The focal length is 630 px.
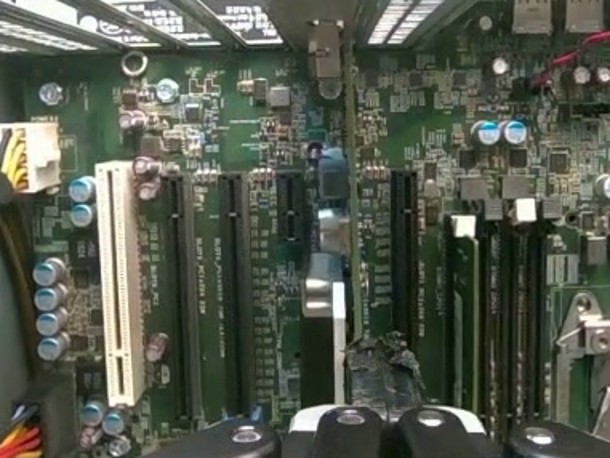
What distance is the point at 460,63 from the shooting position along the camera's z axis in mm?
220

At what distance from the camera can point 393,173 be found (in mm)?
224

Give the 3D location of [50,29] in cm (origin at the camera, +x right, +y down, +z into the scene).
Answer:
(-6.9, -5.5, 17.2)

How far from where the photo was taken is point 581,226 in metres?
0.23

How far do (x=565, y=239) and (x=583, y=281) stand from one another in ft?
0.06

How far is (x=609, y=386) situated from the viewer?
0.24 metres

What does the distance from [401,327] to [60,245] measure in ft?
0.42

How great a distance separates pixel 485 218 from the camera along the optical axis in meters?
0.21

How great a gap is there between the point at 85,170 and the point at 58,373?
0.247 feet

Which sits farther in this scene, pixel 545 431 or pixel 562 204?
pixel 562 204

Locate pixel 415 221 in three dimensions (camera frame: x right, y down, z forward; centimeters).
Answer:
(4.0, -0.3, 22.6)

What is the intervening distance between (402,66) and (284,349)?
0.11 metres

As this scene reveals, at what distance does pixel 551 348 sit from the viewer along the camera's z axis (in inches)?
9.26

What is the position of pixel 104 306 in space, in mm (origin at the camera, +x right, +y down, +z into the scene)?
(-69, 27, 228)

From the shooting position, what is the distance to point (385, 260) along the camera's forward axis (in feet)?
0.76

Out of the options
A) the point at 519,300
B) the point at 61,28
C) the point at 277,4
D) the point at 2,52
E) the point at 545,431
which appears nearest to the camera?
the point at 545,431

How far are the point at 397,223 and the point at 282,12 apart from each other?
0.11m

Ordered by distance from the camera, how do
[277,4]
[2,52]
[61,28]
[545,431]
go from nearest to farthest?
[545,431] < [277,4] < [61,28] < [2,52]

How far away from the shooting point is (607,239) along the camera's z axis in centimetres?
22.6

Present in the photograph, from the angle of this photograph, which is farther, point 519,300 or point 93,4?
point 519,300

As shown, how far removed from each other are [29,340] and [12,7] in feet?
0.45

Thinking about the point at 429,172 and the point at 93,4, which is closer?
the point at 93,4

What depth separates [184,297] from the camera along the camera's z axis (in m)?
0.24
